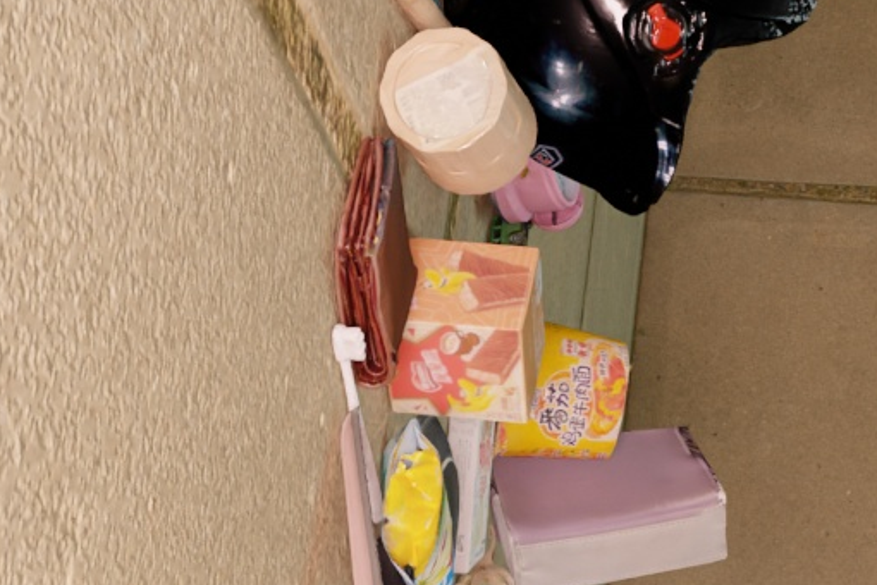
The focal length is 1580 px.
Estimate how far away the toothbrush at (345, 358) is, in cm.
95.5
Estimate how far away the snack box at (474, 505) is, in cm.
131.2
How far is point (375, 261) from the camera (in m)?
0.916
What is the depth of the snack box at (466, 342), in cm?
104.0
